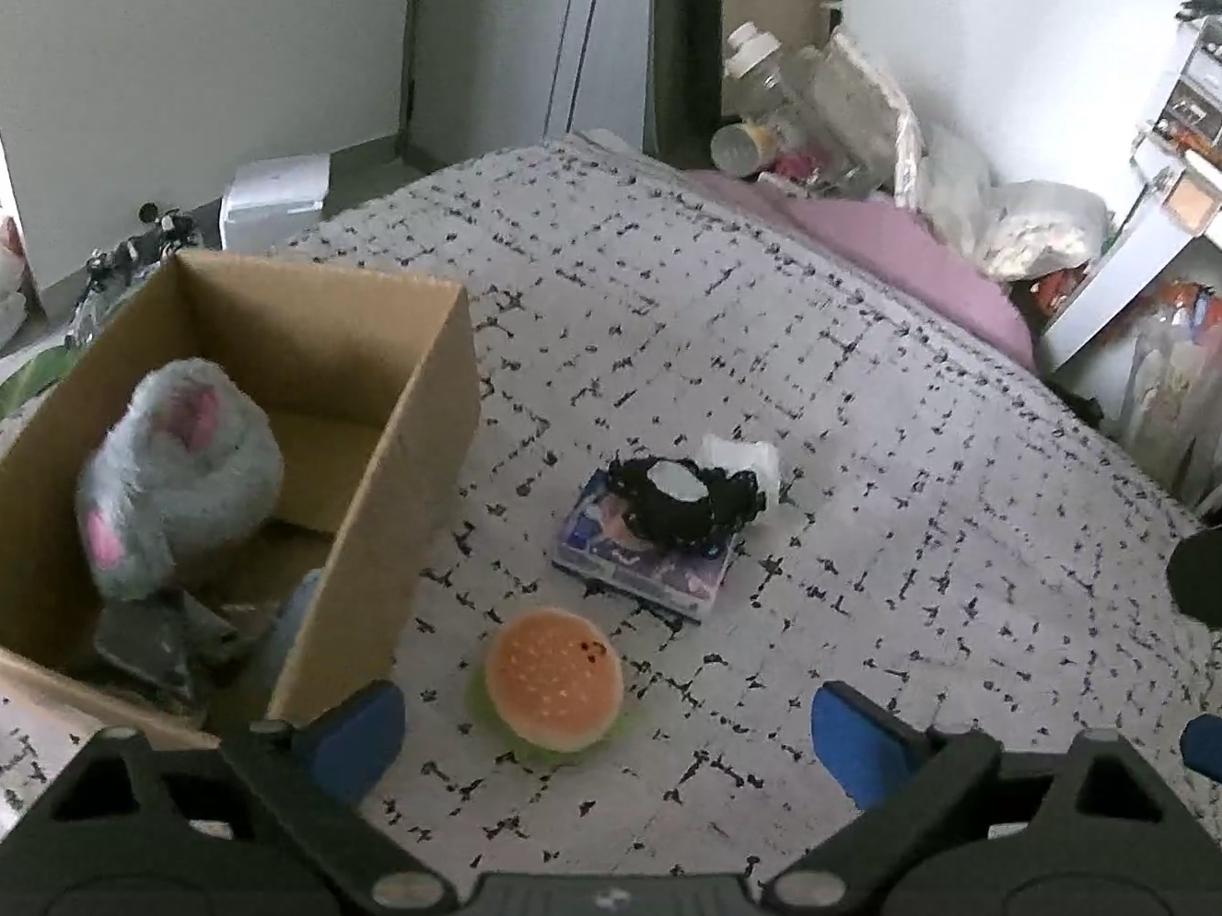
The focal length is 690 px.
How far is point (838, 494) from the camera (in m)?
0.35
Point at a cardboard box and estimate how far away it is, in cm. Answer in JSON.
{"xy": [395, 483], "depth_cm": 21.6}
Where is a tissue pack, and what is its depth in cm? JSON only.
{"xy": [644, 555], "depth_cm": 28.2}
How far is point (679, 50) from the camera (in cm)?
57.0
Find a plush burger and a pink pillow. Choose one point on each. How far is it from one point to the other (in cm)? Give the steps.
Plush burger: at (552, 689), depth ≈ 23.2 cm
Pink pillow: at (892, 252), depth ≈ 53.5 cm
Gap across the image ≈ 40.2 cm
Depth gap = 53.5 − 23.2 = 30.3 cm
Total distance = √(gap across the image² + depth gap²) = √(40.2² + 30.3²) = 50.3 cm
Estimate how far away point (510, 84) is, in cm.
114.1
